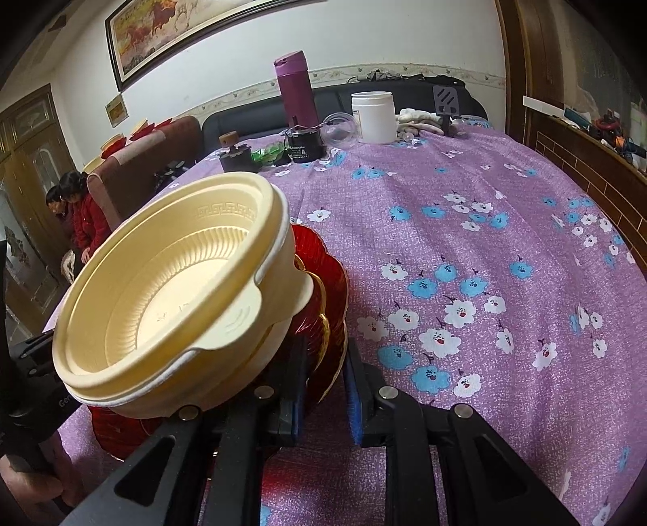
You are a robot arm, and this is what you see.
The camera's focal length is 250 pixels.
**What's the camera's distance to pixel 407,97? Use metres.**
Roughly 1.081 m

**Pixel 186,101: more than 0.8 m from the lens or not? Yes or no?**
Yes

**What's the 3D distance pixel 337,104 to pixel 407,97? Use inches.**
Roughly 16.3 in

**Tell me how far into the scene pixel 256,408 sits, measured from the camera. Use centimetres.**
Roughly 6.8 cm

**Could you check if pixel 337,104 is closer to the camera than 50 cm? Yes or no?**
No

